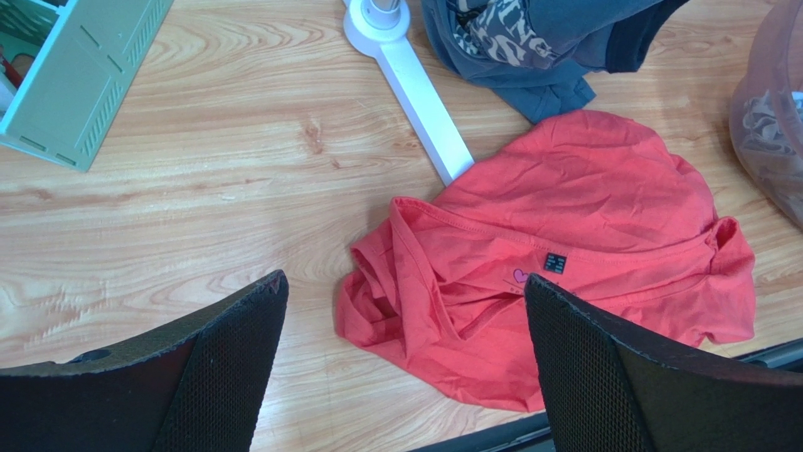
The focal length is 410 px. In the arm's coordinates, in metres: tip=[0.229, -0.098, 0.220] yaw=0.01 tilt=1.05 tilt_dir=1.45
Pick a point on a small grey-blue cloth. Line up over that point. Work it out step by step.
Small grey-blue cloth: pixel (522, 46)
Where the gripper would land: (351, 288)
Error right in the image ≈ 0.084 m
Error up in the image ≈ 0.145 m
Image right, in the arm's axes = (cos(yaw), sin(yaw)) = (cos(0.01), sin(0.01)) = (1.000, 0.010)
Image up, in the arm's axes = (-sin(yaw), cos(yaw)) = (-0.010, 1.000)
Move = error right · image right + error up · image up = 0.084 · (1.000, 0.010) + 0.145 · (-0.010, 1.000) = (0.083, 0.146) m
New position = tip + move = (0.229, -0.098) + (0.083, 0.146) = (0.312, 0.048) m
Distance to move = √(0.083² + 0.146²) = 0.168 m
Lined up before moving (within 0.02 m)? 0.168 ≥ 0.02, so no
